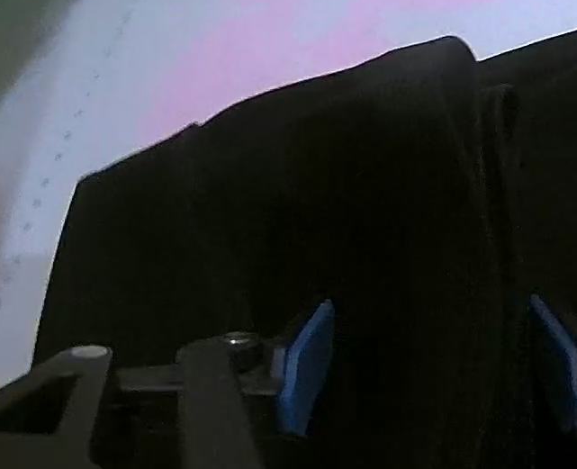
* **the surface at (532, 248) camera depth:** 14.0 cm
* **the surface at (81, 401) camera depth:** 8.2 cm
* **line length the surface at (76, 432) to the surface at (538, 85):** 13.4 cm
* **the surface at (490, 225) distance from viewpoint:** 14.2 cm
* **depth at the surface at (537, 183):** 14.5 cm
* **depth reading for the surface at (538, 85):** 15.6 cm
